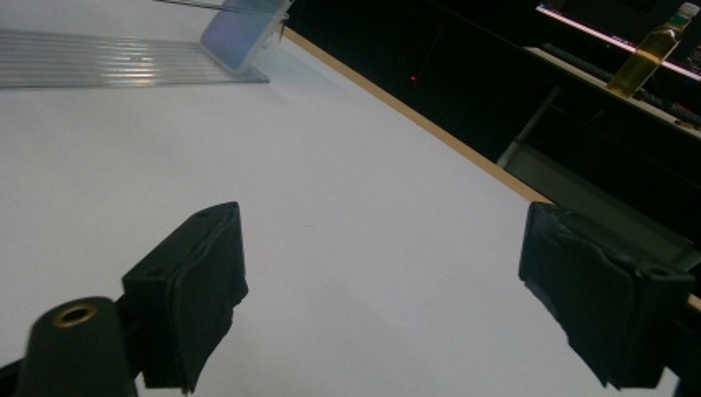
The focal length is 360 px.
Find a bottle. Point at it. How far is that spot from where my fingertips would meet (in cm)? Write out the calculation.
Where the fingertips would meet: at (378, 219), depth: about 11.2 cm
Bottle: at (660, 42), depth: about 97.2 cm
Forward = object depth - fingertip depth = 97.2 - 11.2 = 86.0 cm
Right of the fingertips: about 83.6 cm
Down from the fingertips: about -43.1 cm
Distance = sqrt(forward^2 + right^2 + down^2) = sqrt(86.0^2 + 83.6^2 + (-43.1)^2) = 127.4 cm
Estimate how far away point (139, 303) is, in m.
0.062
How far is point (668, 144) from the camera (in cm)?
88.9
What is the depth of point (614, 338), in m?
0.069
